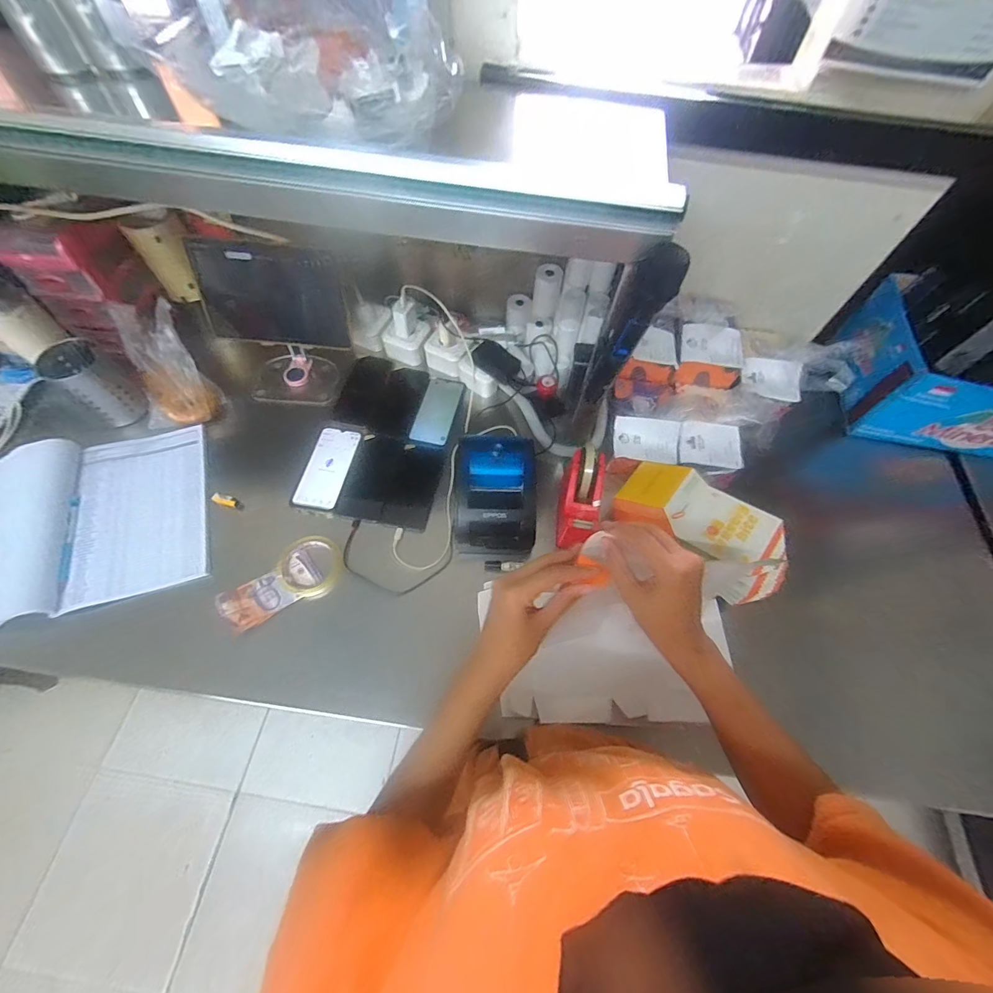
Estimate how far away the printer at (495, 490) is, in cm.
67.4
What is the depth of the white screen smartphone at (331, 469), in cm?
73.8
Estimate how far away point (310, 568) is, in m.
0.656
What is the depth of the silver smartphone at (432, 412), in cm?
80.4
